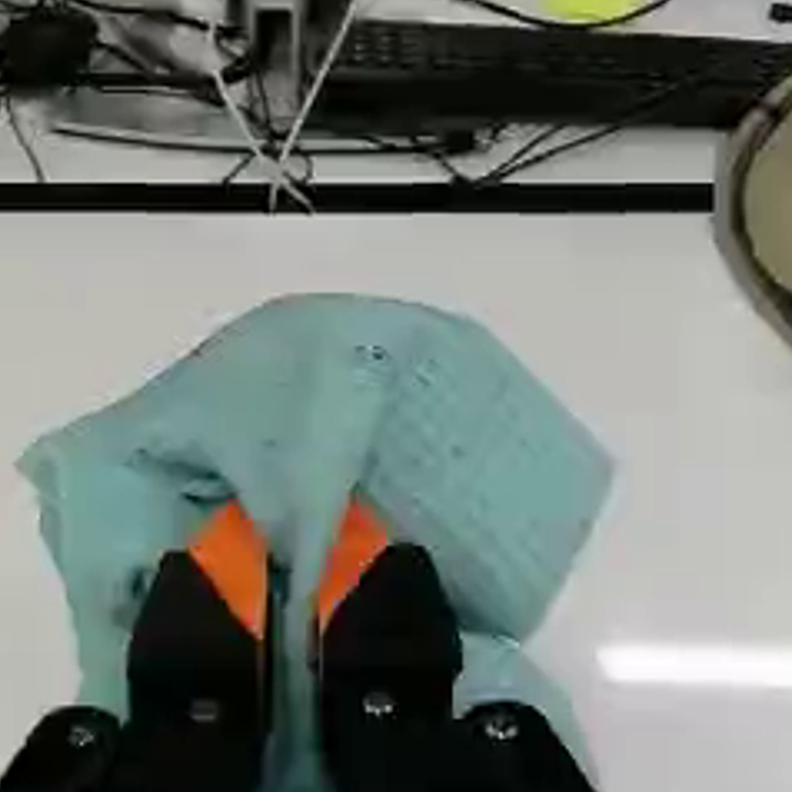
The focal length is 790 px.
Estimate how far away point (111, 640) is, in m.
0.160
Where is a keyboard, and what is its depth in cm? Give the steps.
Pixel: (404, 78)
Edges: (332, 75), (764, 96)
Apparent size = √((764 − 332)² + (96 − 75)²) = 433 px
Physical size ≈ 30.6 cm
Distance from the camera = focal length × physical size / apparent size = 790 × 30.6 / 433 = 55.8 cm
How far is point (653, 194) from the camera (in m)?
0.543
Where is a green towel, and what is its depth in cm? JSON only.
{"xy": [514, 490], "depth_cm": 17.6}
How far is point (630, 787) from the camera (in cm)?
29.3
